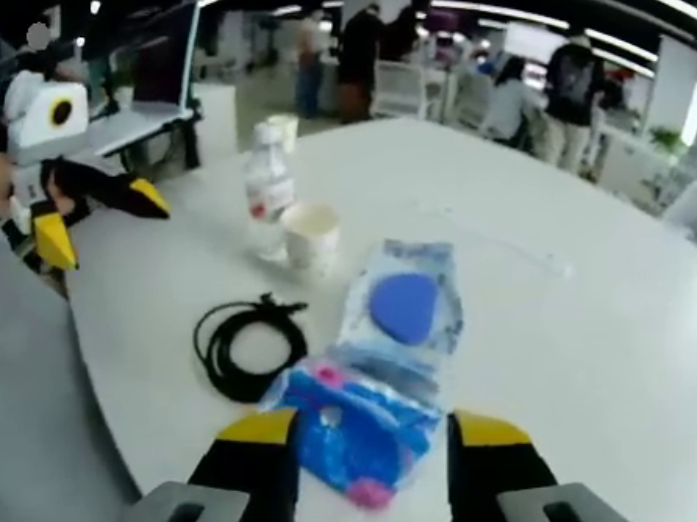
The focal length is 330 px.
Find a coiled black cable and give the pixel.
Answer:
(241, 346)

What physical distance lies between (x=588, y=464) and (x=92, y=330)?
563 millimetres

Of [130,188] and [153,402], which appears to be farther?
[153,402]

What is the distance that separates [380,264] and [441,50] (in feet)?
11.594

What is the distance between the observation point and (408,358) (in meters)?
0.306

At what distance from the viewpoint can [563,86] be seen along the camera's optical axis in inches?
73.68

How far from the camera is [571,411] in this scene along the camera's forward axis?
0.257 metres

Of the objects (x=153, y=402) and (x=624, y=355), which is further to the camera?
(x=624, y=355)

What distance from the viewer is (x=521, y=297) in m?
0.395

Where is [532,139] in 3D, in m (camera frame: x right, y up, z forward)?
(1.685, 1.145, 2.596)

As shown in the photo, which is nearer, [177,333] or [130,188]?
[130,188]

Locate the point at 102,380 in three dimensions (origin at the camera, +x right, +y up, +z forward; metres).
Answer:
(-0.265, -0.124, 0.264)

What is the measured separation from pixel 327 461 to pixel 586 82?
2726 millimetres

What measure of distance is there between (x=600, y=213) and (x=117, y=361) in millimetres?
975

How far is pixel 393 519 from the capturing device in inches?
7.56

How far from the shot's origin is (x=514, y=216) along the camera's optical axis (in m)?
0.575

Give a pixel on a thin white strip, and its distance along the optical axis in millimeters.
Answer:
(519, 252), 481 millimeters

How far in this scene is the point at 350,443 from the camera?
0.773 feet

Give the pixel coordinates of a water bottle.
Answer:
(266,211)

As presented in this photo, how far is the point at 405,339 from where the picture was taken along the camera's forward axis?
32.5 centimetres

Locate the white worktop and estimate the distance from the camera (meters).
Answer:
(636,343), 0.322 meters

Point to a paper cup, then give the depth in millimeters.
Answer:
(311,236), 344 millimeters
